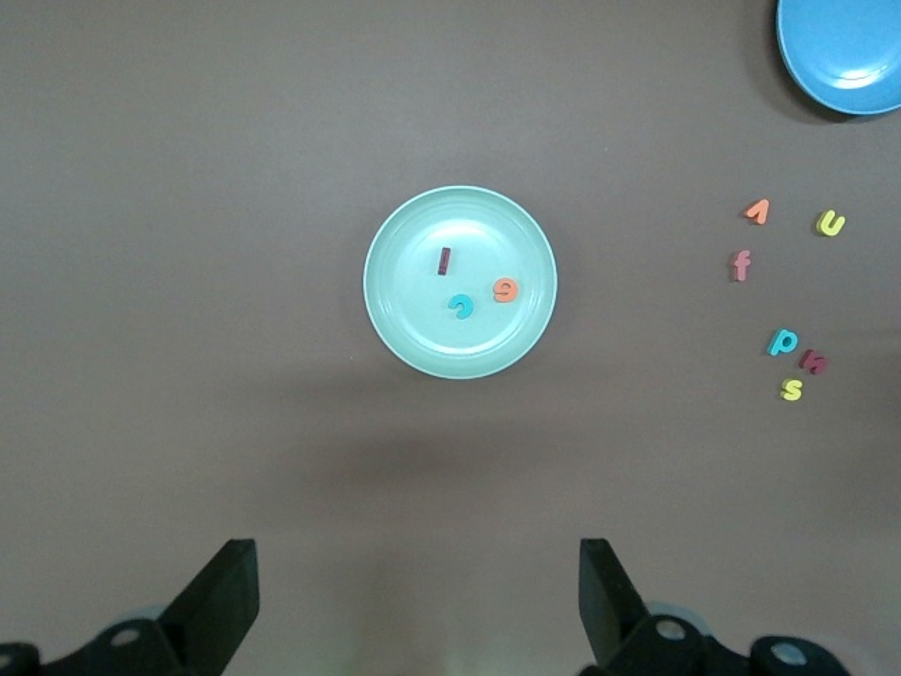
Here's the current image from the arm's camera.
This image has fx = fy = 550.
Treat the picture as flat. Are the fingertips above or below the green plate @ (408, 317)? below
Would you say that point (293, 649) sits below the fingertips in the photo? yes
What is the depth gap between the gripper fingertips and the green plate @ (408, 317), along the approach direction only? 42.0cm
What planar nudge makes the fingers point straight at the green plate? left: 3.9cm, up: 5.4cm
